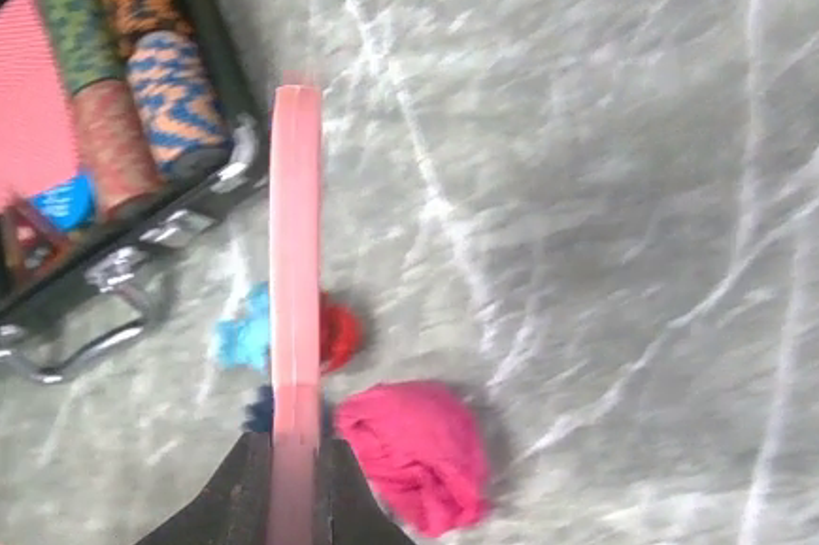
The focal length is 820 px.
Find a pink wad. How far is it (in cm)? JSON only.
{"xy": [416, 451], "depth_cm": 33.1}
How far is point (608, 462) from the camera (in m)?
0.330
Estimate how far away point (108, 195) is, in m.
0.408
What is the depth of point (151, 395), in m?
0.450
